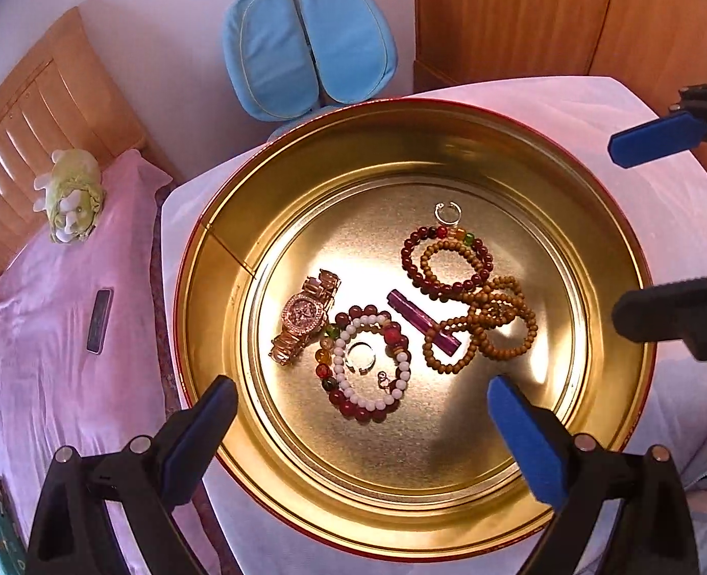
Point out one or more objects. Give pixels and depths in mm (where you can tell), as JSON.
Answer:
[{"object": "gold watch", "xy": [306, 315], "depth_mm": 213}, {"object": "round gold tin", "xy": [615, 243], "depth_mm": 143}, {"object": "purple tube", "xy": [418, 320], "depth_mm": 206}, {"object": "long tan bead strand", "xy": [492, 325]}]

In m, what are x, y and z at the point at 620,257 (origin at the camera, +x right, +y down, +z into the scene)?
(0.164, -0.019, 0.140)

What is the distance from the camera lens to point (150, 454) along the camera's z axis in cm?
6.4

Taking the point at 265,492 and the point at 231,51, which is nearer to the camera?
the point at 265,492

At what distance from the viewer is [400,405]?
188 mm

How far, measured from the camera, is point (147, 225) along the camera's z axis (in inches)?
27.70

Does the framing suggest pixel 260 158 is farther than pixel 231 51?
No

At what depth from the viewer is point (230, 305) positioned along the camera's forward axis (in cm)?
21.7

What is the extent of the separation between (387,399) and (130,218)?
0.782 m

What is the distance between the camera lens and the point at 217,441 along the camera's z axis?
0.089m

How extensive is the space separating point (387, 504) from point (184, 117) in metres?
1.226

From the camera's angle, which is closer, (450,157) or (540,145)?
(540,145)

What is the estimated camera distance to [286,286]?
0.759 feet

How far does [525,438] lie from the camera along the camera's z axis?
75 millimetres

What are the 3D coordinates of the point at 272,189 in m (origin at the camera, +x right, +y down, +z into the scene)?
(-0.059, -0.072, 0.218)

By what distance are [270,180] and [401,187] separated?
0.361 ft

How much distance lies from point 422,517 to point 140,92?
4.057ft

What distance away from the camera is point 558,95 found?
306 millimetres
